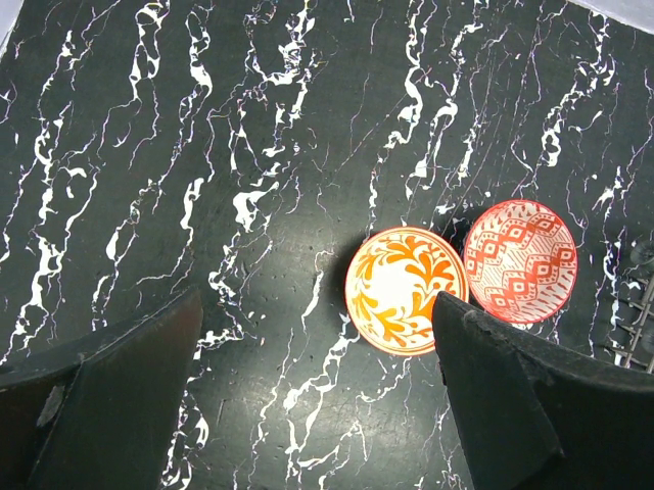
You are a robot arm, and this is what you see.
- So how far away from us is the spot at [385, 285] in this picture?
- 397 millimeters
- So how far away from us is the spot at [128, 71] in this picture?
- 388 millimeters
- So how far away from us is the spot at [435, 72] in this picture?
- 435 millimeters
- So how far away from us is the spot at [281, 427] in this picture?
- 389 millimeters
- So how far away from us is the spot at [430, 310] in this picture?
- 390 millimeters
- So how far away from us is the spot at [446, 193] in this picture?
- 428 millimeters
